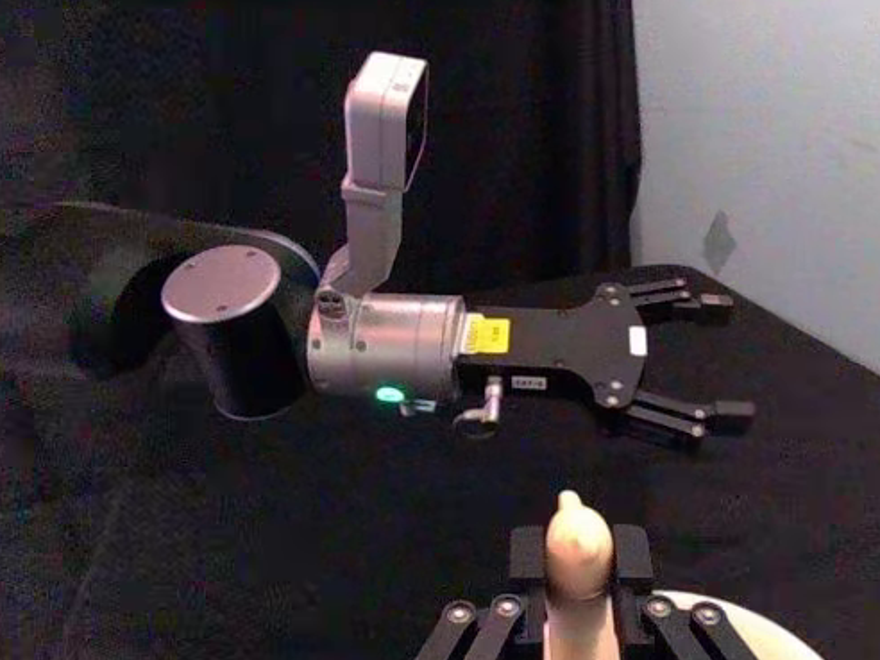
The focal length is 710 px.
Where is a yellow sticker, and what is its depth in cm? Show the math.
Location: (487, 333)
Edges: (465, 333), (508, 336)
Size in the image = sqrt((508 - 465)^2 + (336 - 333)^2) = 43 px
Real size: about 2.3 cm
Depth = focal length * real size / size in the image = 710 * 2.3 / 43 = 38.0 cm
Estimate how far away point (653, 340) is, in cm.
69.3
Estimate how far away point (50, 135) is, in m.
0.77
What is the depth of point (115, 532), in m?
0.44
